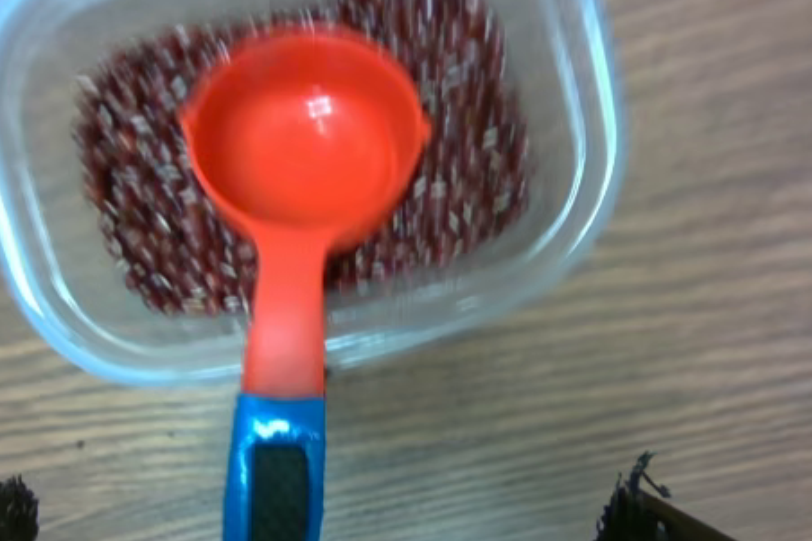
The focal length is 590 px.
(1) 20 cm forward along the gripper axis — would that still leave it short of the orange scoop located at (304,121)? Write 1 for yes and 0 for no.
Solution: 0
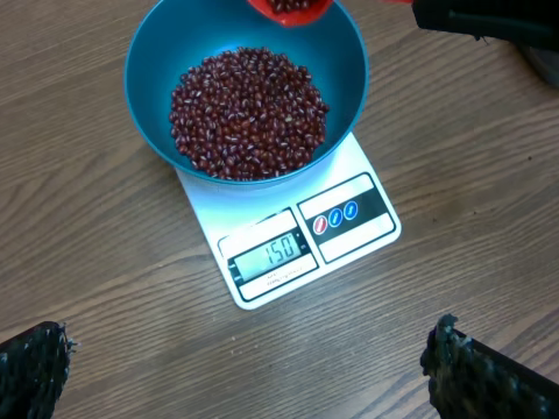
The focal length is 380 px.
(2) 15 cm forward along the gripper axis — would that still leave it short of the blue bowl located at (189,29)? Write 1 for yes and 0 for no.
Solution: 1
